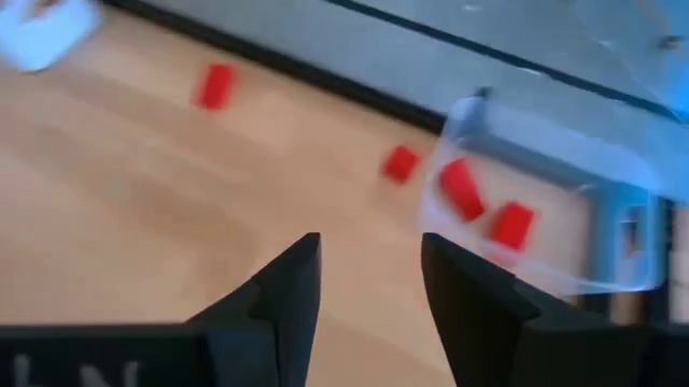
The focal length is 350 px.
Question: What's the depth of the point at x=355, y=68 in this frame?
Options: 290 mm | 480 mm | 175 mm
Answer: 480 mm

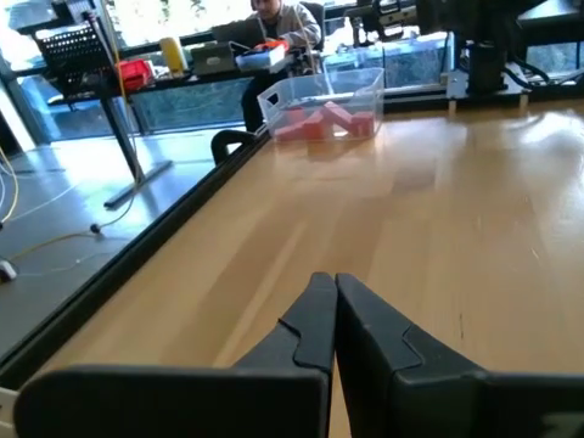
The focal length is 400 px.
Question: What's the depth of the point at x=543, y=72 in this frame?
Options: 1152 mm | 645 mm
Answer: 645 mm

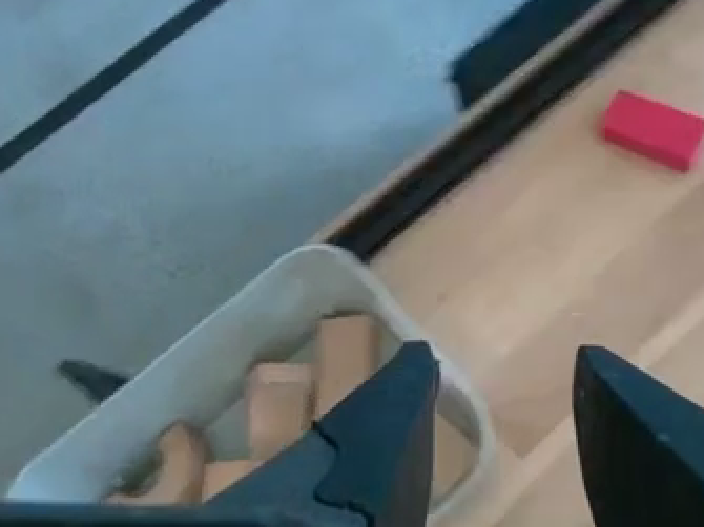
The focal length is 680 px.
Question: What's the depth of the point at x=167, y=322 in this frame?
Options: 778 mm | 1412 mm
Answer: 1412 mm

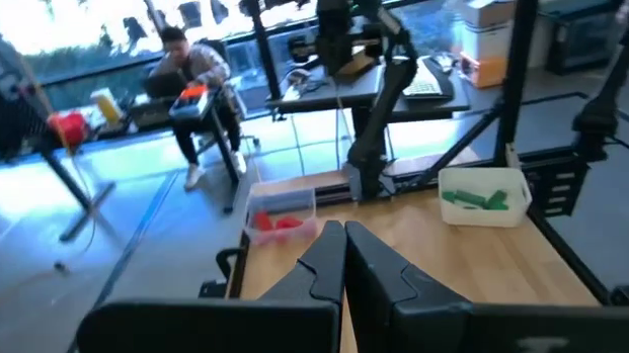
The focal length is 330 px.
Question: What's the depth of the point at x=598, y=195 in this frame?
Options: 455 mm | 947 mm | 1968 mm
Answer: 1968 mm

